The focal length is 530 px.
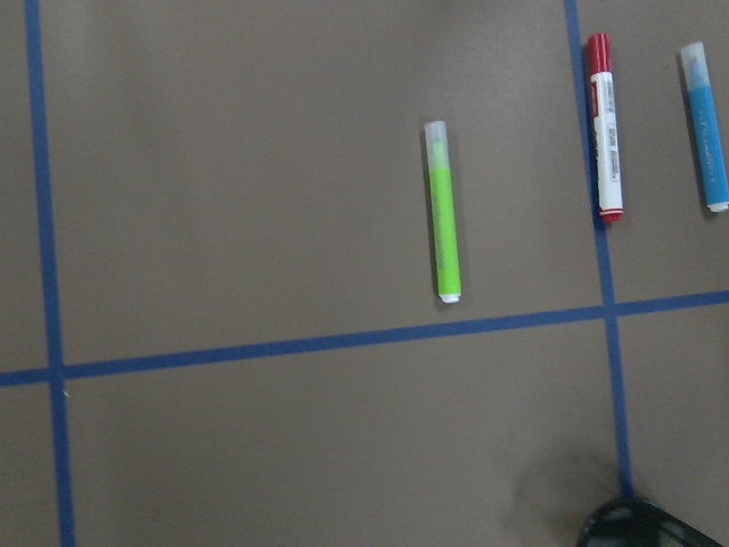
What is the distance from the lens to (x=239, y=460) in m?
0.37

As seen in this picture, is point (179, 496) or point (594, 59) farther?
point (594, 59)

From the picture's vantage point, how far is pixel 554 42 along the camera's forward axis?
1.344ft

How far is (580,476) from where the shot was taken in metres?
0.40

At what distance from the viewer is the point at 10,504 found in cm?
35.4

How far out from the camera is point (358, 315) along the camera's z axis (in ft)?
1.26

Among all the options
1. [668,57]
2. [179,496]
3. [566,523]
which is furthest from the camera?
[668,57]

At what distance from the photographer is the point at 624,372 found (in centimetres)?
40.3

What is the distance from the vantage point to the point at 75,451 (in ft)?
1.18

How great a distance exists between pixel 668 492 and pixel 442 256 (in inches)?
9.93

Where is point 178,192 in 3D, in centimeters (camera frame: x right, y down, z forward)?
(-13.2, -5.9, 37.5)

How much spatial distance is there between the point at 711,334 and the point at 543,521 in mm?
195

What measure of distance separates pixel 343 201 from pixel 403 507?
0.23 meters

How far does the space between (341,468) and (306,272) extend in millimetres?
142

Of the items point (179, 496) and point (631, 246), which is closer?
point (179, 496)

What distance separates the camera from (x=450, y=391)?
0.39 meters

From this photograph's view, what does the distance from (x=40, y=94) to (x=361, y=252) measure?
0.25 m

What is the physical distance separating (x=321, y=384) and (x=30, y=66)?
0.997 feet

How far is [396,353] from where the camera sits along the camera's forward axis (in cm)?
38.6

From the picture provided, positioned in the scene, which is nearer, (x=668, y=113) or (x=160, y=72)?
(x=160, y=72)

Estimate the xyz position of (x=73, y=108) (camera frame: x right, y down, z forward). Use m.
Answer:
(-0.205, -0.117, 0.371)

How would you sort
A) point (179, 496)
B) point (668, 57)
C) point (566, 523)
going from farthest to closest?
point (668, 57) → point (566, 523) → point (179, 496)

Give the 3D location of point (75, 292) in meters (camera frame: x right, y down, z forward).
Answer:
(-0.200, 0.011, 0.365)
